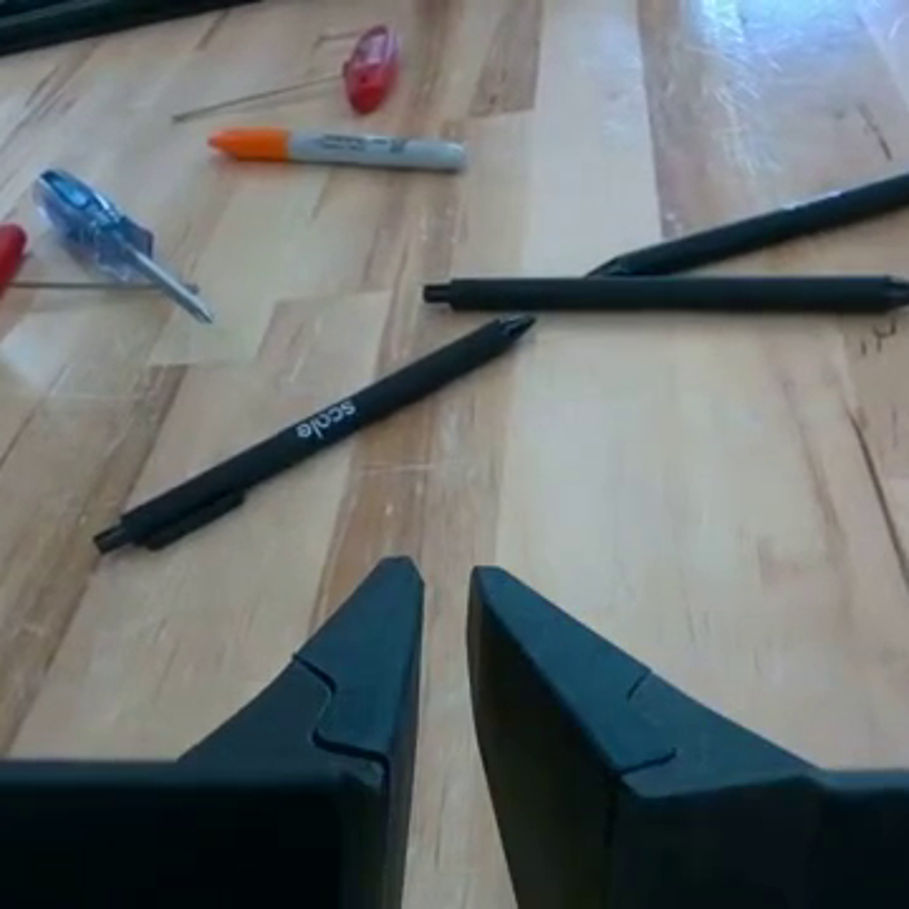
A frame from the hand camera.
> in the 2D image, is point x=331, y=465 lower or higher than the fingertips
higher
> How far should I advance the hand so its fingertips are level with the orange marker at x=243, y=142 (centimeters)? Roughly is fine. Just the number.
32
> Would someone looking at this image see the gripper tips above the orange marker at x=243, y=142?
no
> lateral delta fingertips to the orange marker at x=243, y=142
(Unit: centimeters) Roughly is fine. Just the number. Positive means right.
-7
